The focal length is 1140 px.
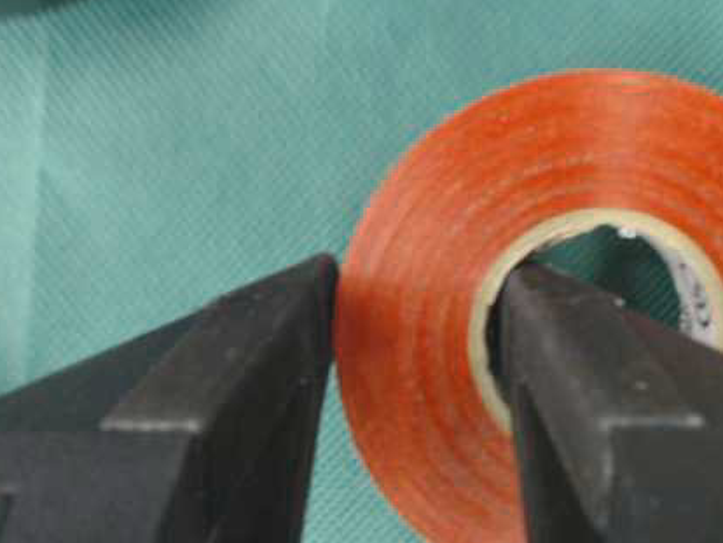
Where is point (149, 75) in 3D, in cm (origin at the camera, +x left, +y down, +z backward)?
(3.2, -3.0, -17.5)

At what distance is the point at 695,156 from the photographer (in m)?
0.149

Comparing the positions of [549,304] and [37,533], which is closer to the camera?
[37,533]

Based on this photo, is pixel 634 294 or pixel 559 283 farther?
pixel 634 294

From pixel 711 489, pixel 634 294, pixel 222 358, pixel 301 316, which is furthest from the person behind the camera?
pixel 634 294

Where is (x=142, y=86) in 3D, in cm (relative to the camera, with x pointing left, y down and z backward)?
(3.3, -2.8, -17.5)

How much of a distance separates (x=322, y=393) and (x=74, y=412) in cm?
6.1

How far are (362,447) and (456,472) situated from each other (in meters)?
0.013

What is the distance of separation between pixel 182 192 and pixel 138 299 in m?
0.018

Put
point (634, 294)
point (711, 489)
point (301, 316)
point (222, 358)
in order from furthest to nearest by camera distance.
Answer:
1. point (634, 294)
2. point (301, 316)
3. point (222, 358)
4. point (711, 489)

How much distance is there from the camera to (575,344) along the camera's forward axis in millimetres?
110

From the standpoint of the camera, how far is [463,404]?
150 mm

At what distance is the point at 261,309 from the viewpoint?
0.127 metres

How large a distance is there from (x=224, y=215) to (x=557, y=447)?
0.264ft

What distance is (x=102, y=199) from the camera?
0.577 ft

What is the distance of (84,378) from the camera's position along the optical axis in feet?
0.339

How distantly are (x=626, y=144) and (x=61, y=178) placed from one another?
0.085 metres

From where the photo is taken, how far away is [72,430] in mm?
90

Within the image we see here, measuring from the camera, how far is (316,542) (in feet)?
0.582

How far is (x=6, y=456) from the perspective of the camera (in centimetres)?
8.6

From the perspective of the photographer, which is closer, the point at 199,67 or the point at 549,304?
the point at 549,304

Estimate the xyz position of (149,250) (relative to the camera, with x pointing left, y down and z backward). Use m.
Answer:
(0.033, -0.003, -0.176)

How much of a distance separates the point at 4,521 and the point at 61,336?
98mm
